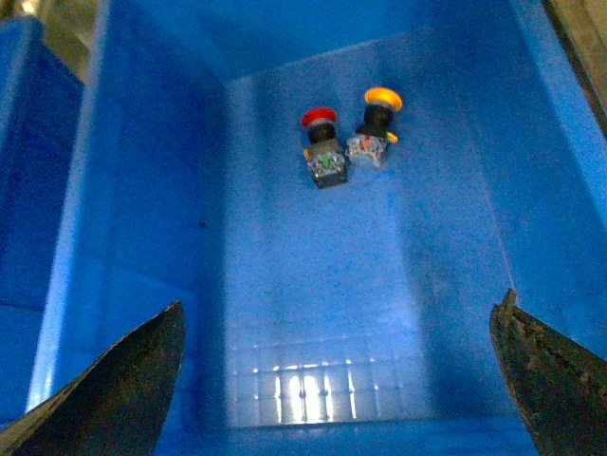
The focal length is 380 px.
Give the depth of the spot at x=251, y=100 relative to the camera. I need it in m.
roughly 0.496 meters
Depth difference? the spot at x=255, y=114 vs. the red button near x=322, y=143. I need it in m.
roughly 0.087 meters
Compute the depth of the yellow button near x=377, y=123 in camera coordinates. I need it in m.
roughly 0.396 meters
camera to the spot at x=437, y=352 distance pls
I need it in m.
roughly 0.325 meters
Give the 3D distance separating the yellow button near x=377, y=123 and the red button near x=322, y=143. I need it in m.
roughly 0.061 meters
